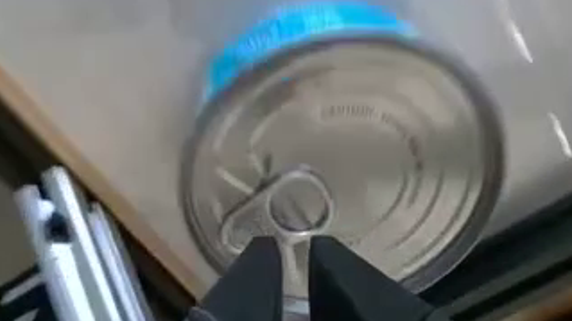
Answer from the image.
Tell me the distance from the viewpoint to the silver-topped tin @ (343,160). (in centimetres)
14.9 cm.
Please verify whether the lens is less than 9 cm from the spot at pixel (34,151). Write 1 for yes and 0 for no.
0
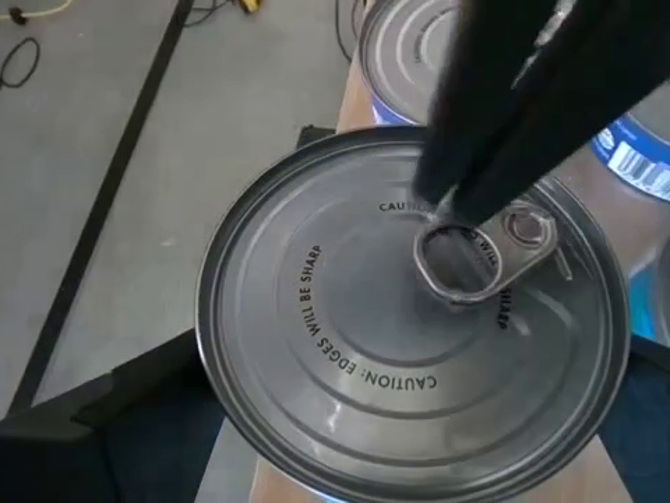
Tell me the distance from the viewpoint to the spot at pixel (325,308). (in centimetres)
8.5 cm.
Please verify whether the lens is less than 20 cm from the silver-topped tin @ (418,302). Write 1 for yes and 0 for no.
1
